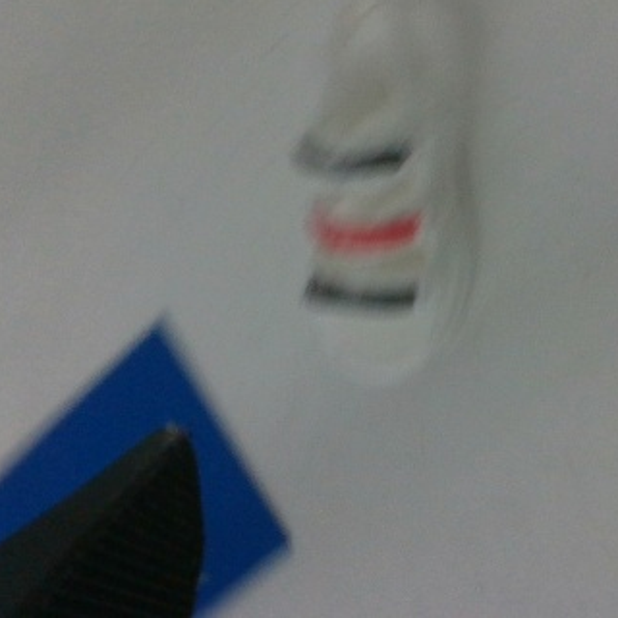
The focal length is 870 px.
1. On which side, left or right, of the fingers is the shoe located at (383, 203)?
left
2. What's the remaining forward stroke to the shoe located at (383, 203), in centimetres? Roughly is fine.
16
